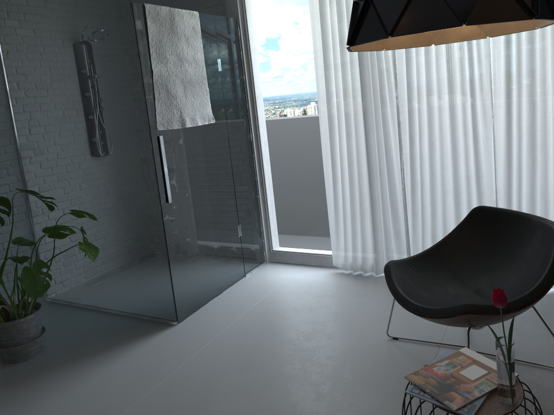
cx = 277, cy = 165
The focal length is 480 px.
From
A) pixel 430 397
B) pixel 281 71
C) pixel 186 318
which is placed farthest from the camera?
pixel 281 71

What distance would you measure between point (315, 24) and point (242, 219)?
5.39ft

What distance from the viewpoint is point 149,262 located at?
3.24m

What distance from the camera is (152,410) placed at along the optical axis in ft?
7.64

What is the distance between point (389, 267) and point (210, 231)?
144cm

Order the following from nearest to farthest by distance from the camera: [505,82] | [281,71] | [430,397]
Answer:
[430,397] → [505,82] → [281,71]

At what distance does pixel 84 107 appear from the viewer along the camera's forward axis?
3270mm

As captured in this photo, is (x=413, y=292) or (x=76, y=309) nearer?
(x=413, y=292)

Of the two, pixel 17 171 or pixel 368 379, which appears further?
pixel 17 171

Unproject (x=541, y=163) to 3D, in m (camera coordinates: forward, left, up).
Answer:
(3.01, -1.67, 0.01)

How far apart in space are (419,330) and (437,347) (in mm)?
200

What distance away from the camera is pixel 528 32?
9.50 ft

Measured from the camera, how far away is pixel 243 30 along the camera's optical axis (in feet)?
12.9

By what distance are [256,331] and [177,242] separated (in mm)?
782

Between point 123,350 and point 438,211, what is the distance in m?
2.28

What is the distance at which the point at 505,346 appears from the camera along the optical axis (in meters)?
1.44

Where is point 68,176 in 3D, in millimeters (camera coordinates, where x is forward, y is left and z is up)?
(3486, 1522, -88)

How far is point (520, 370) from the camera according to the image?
2.33 metres

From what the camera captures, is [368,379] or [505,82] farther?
[505,82]

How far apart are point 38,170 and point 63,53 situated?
3.13ft

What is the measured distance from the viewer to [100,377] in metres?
2.67

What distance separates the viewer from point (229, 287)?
374 centimetres

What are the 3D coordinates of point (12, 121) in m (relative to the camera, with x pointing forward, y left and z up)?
(3.68, 2.04, 0.33)
